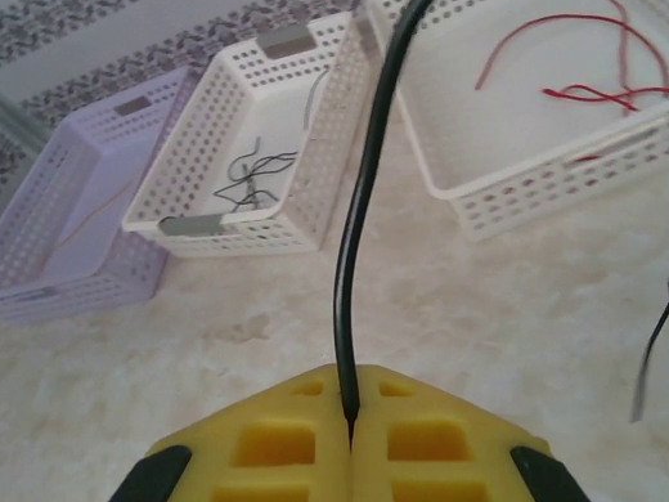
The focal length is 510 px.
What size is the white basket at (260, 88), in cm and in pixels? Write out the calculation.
Actual size ≈ 30.8 cm
Edges: (210, 255), (329, 16)
Apparent size = √((329 − 210)² + (255 − 16)²) = 267 px
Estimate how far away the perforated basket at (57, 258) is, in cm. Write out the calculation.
Actual size ≈ 35.9 cm
Edges: (36, 319), (188, 76)
Apparent size = √((188 − 36)² + (319 − 76)²) = 287 px
Distance from the camera = focal length × actual size ÷ apparent size = 510 × 35.9 ÷ 287 = 63.8 cm
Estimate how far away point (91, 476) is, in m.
0.446
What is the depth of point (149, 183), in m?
0.557
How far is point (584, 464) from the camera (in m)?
0.296
